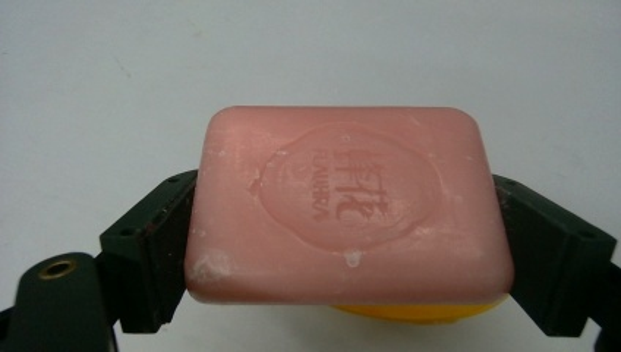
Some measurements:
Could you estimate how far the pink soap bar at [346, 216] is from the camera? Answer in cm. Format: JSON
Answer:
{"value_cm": 7.4}
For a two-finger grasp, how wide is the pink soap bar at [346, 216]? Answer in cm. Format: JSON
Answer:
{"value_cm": 5.0}
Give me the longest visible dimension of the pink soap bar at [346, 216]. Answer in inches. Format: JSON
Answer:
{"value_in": 2.9}
